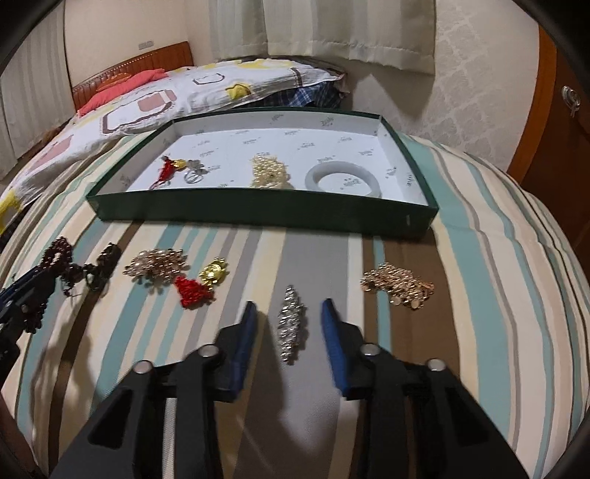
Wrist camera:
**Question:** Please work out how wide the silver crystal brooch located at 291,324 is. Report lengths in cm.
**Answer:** 1.3 cm or so.

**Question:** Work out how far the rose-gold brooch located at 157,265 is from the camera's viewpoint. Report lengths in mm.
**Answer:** I'd estimate 139 mm.

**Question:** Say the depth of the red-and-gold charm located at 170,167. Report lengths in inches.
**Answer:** 8.9 in.

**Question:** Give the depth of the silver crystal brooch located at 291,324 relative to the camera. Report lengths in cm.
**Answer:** 12.2 cm from the camera.

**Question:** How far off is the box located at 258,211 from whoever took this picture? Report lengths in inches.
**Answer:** Looks like 6.2 in.

